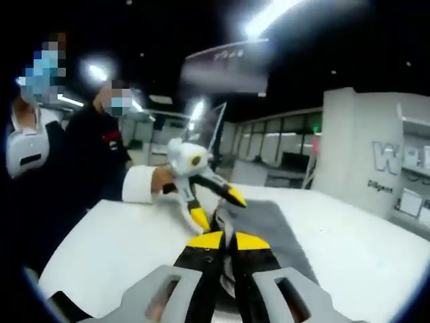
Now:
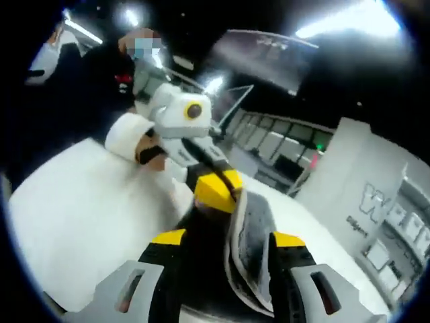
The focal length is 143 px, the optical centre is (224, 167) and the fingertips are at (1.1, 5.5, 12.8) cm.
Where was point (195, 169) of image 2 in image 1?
[195, 201]
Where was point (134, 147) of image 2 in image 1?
[148, 192]
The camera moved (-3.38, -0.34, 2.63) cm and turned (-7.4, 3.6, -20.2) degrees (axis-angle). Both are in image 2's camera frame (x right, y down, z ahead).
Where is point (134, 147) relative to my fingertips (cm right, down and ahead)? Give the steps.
In image 1: (148, 192)
Lens distortion: too large to triangulate
Estimated depth ≈ 23.2 cm
Right of the camera ≈ -17.3 cm
Down from the camera ≈ -3.9 cm
From the fingertips = (right, down, depth) - fingertips = (-17.3, -3.9, 23.2) - (1.1, 5.5, 12.8) = (-18.4, -9.4, 10.4) cm
Between the fingers? no
